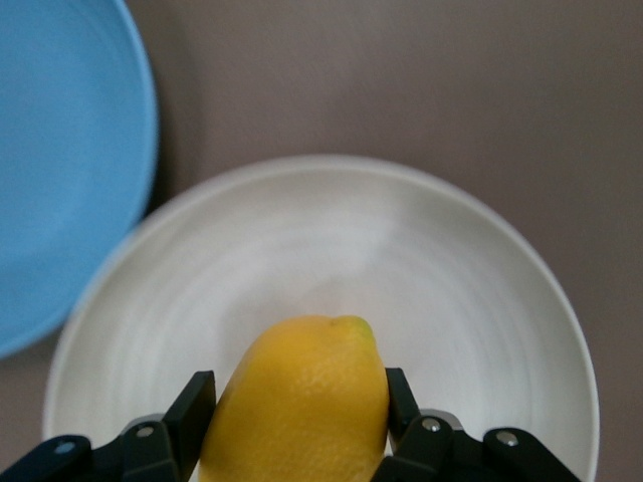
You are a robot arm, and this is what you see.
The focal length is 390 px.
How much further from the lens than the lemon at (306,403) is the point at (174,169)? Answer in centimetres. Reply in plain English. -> Roughly 7 cm farther from the camera.
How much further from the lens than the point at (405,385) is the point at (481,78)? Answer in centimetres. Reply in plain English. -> Roughly 5 cm farther from the camera.
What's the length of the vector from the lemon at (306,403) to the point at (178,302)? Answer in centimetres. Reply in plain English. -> 9 cm or so.
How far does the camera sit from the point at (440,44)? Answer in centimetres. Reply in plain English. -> About 19 cm from the camera.
